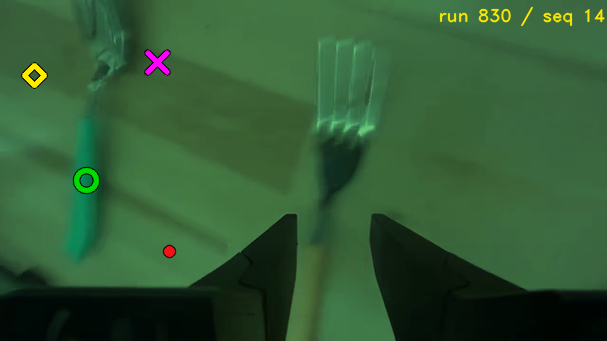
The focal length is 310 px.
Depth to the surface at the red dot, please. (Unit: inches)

7.9 inches or so.

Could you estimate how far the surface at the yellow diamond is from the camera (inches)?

8.1 inches.

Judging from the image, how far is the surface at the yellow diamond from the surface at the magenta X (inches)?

Best guess: 4.4 inches.

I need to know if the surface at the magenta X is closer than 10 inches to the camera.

Yes

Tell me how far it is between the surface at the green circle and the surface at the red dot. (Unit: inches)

Somewhere around 2.7 inches.

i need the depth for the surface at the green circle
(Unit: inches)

7.6 inches, roughly.

